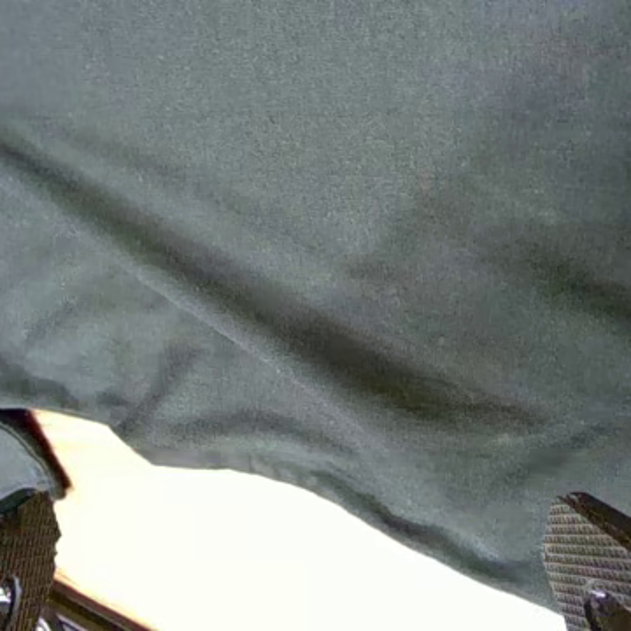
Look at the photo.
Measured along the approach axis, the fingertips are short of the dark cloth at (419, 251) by 0.084 m.
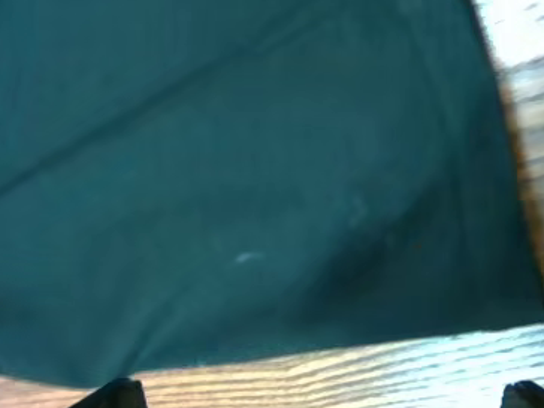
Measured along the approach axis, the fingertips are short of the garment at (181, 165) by 0.107 m.
